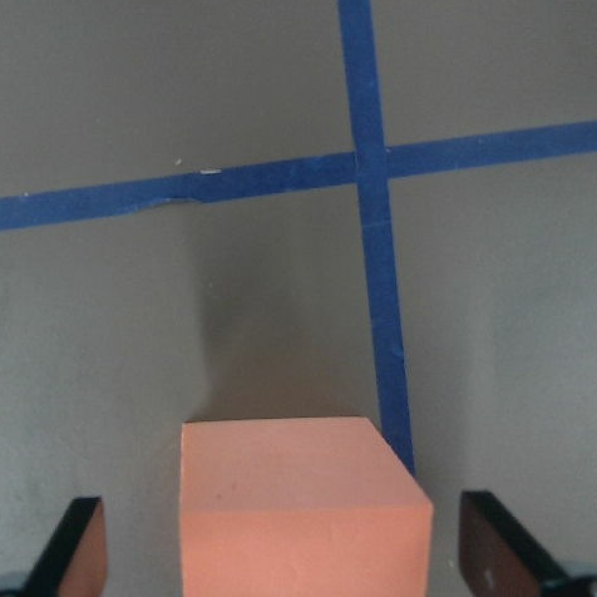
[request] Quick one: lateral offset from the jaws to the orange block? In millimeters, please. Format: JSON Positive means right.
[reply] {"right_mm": 3}
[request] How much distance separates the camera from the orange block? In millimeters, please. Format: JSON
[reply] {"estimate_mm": 133}
